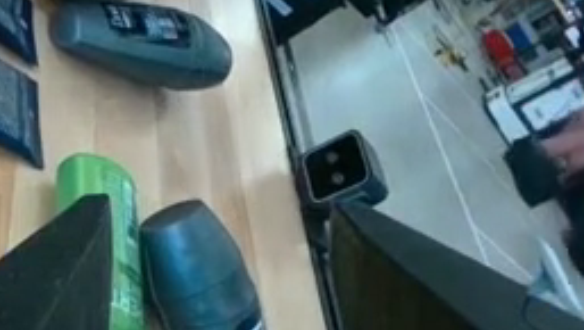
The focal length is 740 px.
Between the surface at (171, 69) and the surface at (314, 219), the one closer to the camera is the surface at (171, 69).
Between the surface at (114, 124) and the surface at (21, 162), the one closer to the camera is the surface at (21, 162).
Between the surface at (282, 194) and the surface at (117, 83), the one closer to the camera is the surface at (117, 83).
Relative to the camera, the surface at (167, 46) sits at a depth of 35.9 cm.
